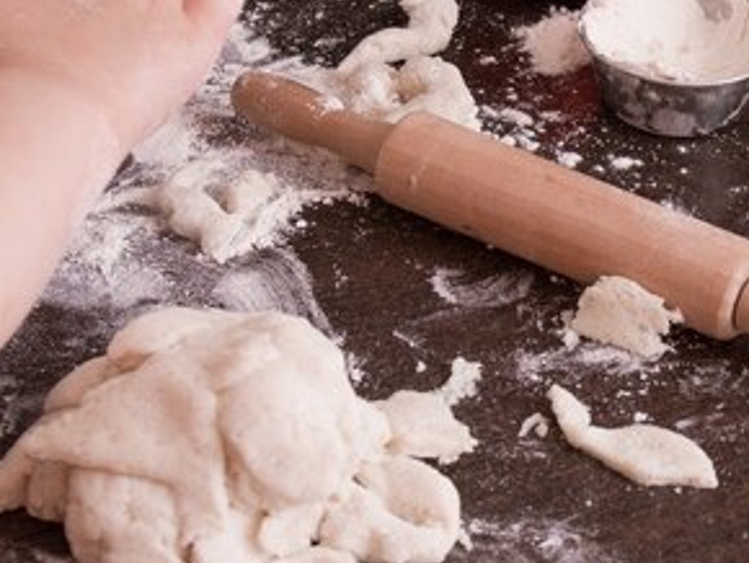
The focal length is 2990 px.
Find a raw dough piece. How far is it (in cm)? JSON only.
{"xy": [634, 448], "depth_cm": 97.7}
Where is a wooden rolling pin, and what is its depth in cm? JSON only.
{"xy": [595, 233], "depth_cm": 103.4}
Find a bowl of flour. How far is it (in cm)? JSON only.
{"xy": [680, 50], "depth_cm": 115.2}
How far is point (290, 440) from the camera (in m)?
0.934
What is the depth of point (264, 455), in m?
0.932
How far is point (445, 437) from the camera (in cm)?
98.0
